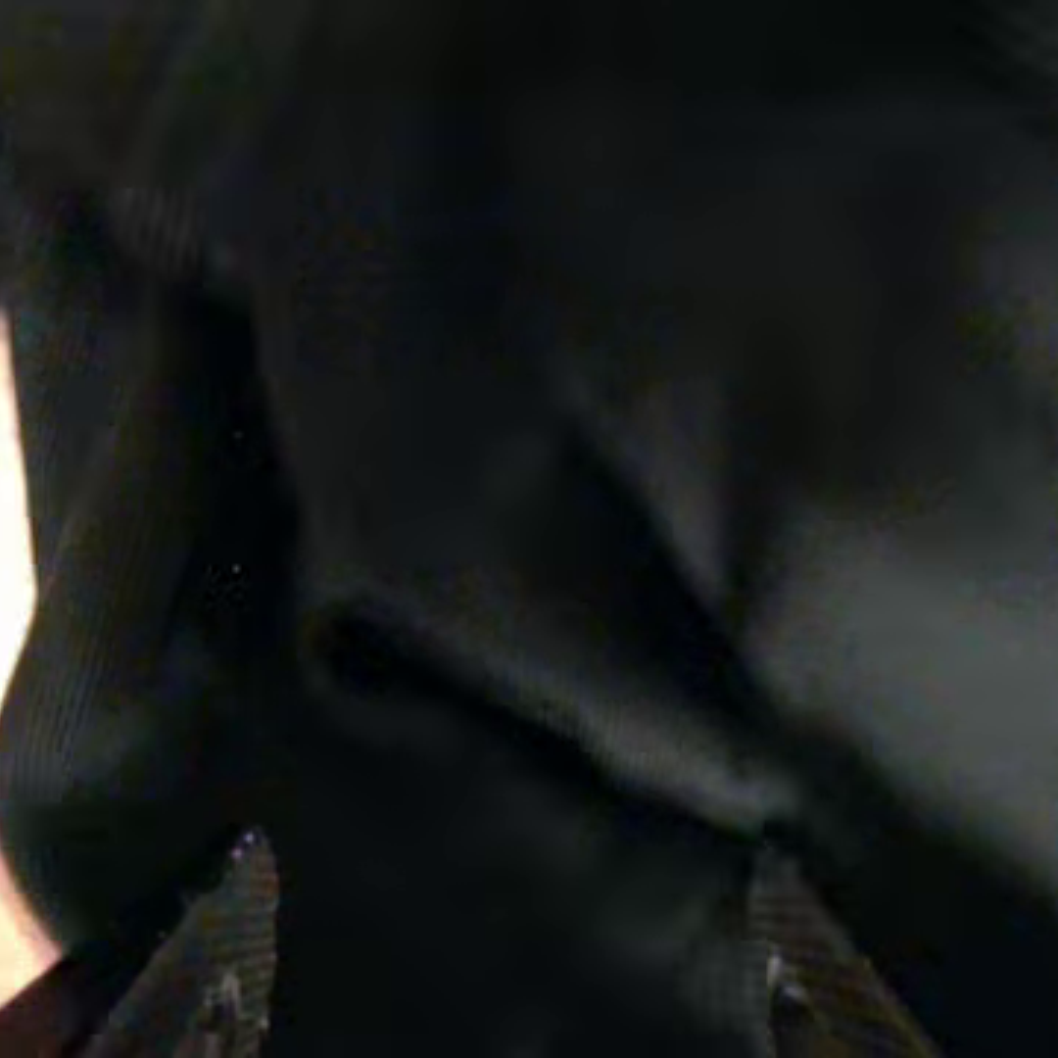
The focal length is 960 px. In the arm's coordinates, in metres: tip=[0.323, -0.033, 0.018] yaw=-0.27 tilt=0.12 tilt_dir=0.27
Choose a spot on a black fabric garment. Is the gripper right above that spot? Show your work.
Black fabric garment: at (750, 465)
Where the gripper would land: (462, 716)
Offset right in the picture ≈ 0.033 m
Offset up in the picture ≈ 0.033 m
Picture right, in the arm's axes = (cos(yaw), sin(yaw)) = (cos(-0.27), sin(-0.27)) = (0.964, -0.267)
Picture up, in the arm's axes = (-sin(yaw), cos(yaw)) = (0.267, 0.964)
Move = offset right × picture right + offset up × picture up = 0.033 × (0.964, -0.267) + 0.033 × (0.267, 0.964) = (0.041, 0.023) m
New position = tip + move = (0.323, -0.033) + (0.041, 0.023) = (0.364, -0.010) m
Distance to move = √(0.041² + 0.023²) = 0.047 m
Lined up (within 0.02 m)? 0.047 ≥ 0.02, so no
